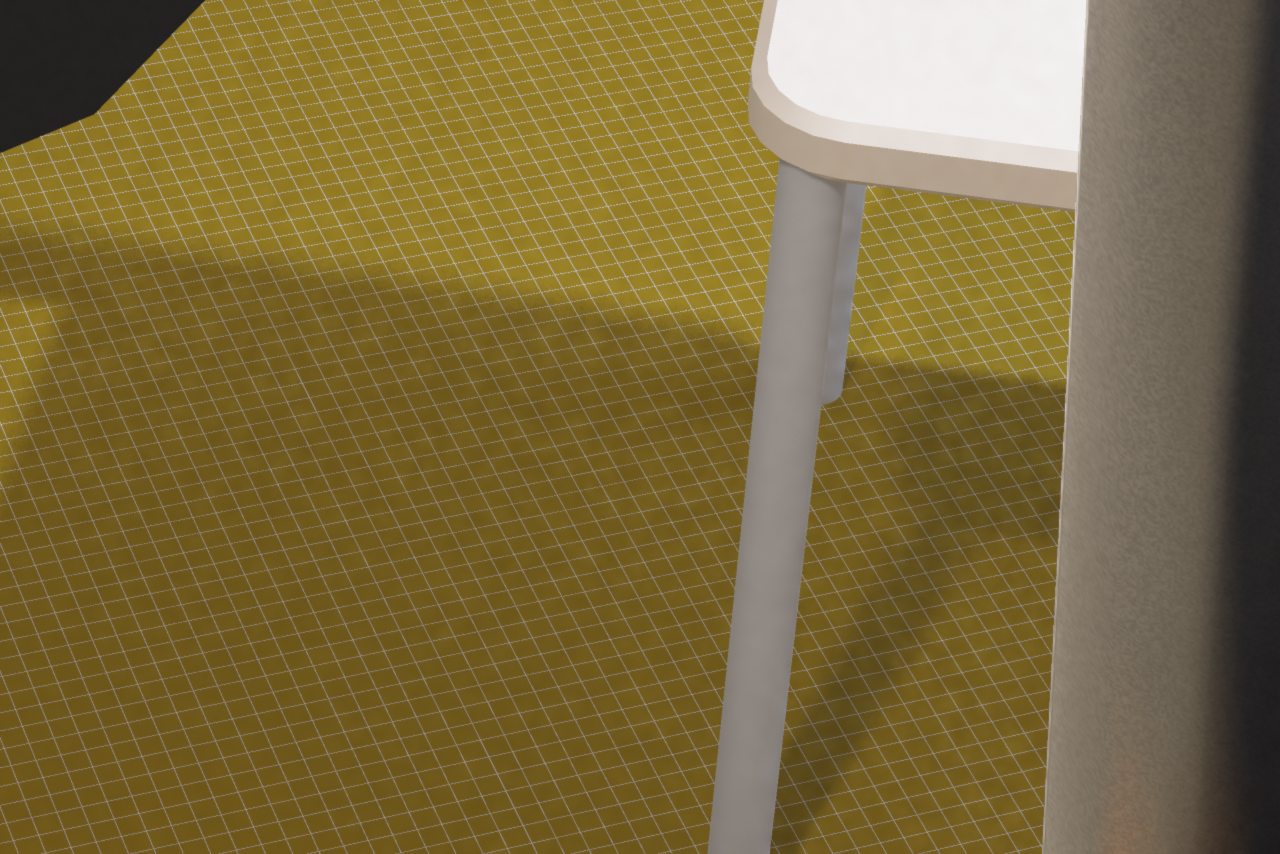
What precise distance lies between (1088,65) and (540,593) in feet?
5.753

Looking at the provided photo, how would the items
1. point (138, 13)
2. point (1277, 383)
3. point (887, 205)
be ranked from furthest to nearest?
point (887, 205), point (1277, 383), point (138, 13)

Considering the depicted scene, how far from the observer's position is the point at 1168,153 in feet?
2.061

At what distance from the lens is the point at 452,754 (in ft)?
7.535

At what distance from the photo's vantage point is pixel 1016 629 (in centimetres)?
238.9

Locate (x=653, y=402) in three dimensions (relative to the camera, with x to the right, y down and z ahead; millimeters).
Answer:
(7, -13, 2504)

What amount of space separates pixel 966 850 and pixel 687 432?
318 mm

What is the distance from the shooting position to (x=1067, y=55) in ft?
6.456

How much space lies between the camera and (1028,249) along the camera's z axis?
2.622 metres

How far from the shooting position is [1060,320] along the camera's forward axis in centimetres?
257.7

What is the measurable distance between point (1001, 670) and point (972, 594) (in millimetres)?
55

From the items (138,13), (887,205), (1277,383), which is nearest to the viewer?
(138,13)

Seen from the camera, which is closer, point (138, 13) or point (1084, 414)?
point (138, 13)

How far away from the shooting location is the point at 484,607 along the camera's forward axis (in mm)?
2376

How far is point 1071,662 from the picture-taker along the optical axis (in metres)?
0.706

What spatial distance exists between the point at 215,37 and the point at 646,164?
260mm

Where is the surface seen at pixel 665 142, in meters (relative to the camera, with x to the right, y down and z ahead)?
(0.014, -0.156, 2.675)

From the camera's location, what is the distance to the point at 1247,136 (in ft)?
2.022

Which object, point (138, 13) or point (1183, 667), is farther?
point (1183, 667)

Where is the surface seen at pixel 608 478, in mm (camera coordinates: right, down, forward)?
(-16, 26, 2456)

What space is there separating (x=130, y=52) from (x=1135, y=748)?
10.00 inches

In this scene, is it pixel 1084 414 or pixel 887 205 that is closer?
pixel 1084 414
